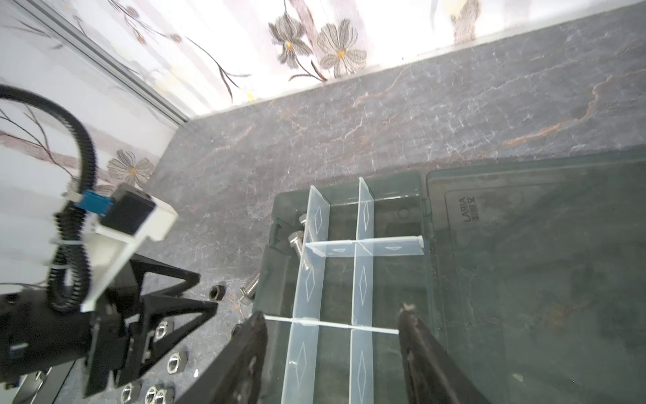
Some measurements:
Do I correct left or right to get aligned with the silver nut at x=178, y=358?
left

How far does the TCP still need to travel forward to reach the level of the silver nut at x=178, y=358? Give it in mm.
133

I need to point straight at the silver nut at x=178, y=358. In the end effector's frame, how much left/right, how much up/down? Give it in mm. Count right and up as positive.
-219, -256

